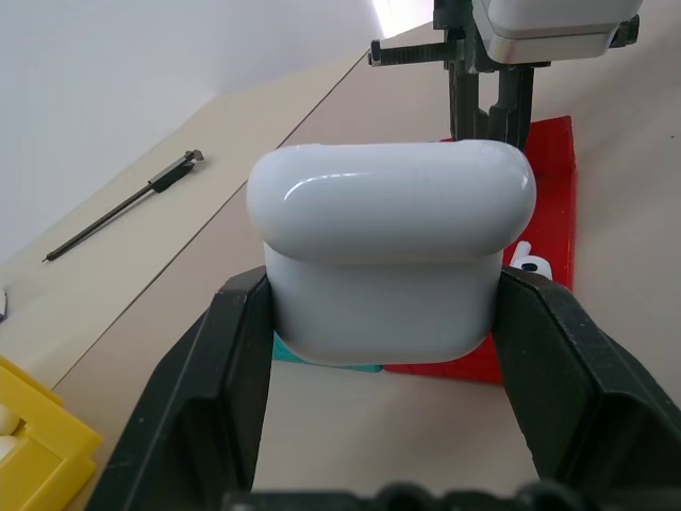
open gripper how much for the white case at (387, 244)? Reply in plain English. 0.047 meters or so.
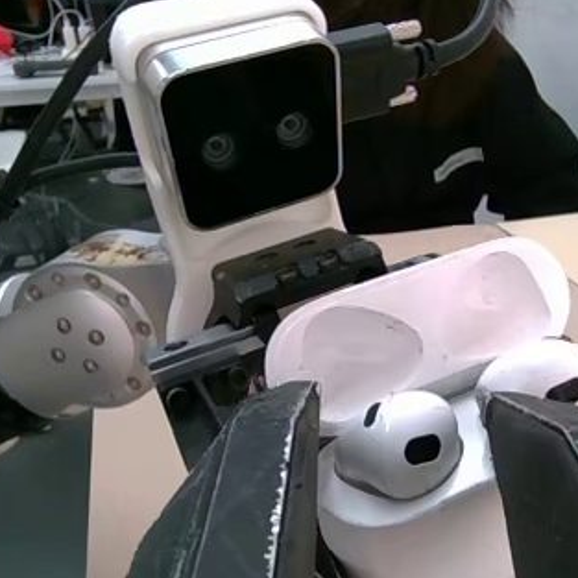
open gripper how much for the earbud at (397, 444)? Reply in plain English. 0.018 meters or so.
